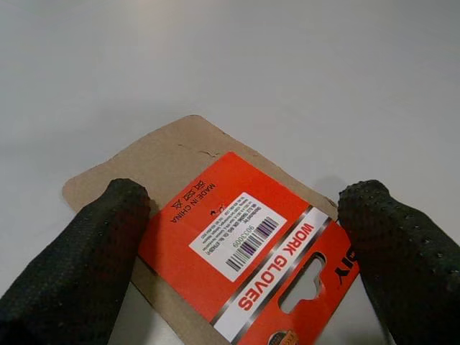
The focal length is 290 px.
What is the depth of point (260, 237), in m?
0.102
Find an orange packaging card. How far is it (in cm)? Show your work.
Location: (232, 242)
Opposite edges: (185, 189), (325, 323)
Size in pixels = √((325 − 185)² + (323 − 189)²) = 194 px
Real size ≈ 6.6 cm
Distance from the camera = focal length × real size ÷ size in pixels = 290 × 6.6 ÷ 194 = 9.9 cm
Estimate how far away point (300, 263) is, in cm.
9.7
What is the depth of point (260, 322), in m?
0.087
